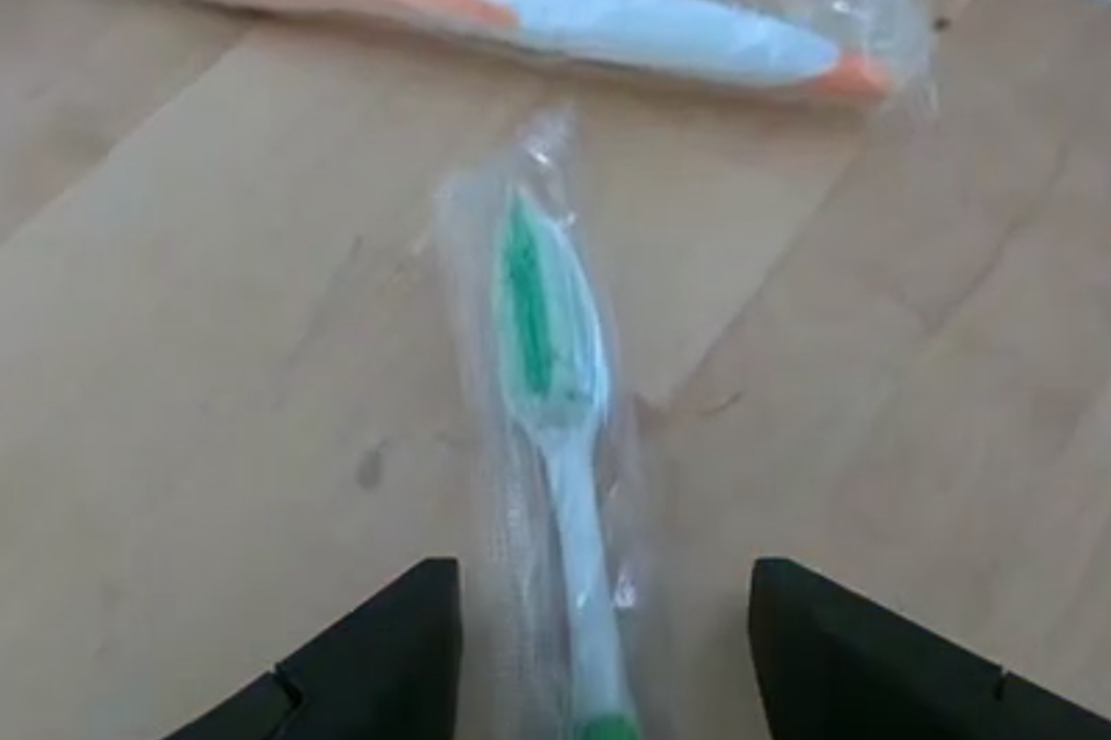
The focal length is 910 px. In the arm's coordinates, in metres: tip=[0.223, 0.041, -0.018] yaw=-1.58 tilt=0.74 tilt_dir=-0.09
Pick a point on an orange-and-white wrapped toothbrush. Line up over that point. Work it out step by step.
Orange-and-white wrapped toothbrush: pixel (510, 4)
Where the gripper would land: (600, 588)
Offset right in the picture: about -0.011 m
Offset up in the picture: about 0.082 m
Picture right, in the arm's axes = (cos(yaw), sin(yaw)) = (cos(-1.58), sin(-1.58)) = (-0.009, -1.000)
Picture up, in the arm's axes = (-sin(yaw), cos(yaw)) = (1.000, -0.009)
Move = offset right * picture right + offset up * picture up = -0.011 * (-0.009, -1.000) + 0.082 * (1.000, -0.009) = (0.082, 0.010) m
New position = tip + move = (0.223, 0.041) + (0.082, 0.010) = (0.305, 0.051) m
Length of the move = sqrt(0.082^2 + 0.010^2) = 0.083 m
Lined up already (within 0.02 m)? 0.083 >= 0.02, so no
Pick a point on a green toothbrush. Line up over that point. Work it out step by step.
Green toothbrush: pixel (552, 382)
Where the gripper would land: (600, 588)
Offset right in the picture: about -0.006 m
Offset up in the picture: about 0.022 m
Picture right, in the arm's axes = (cos(yaw), sin(yaw)) = (cos(-1.58), sin(-1.58)) = (-0.009, -1.000)
Picture up, in the arm's axes = (-sin(yaw), cos(yaw)) = (1.000, -0.009)
Move = offset right * picture right + offset up * picture up = -0.006 * (-0.009, -1.000) + 0.022 * (1.000, -0.009) = (0.022, 0.006) m
New position = tip + move = (0.223, 0.041) + (0.022, 0.006) = (0.245, 0.047) m
Length of the move = sqrt(0.022^2 + 0.006^2) = 0.023 m
Lined up already (within 0.02 m)? 0.023 >= 0.02, so no
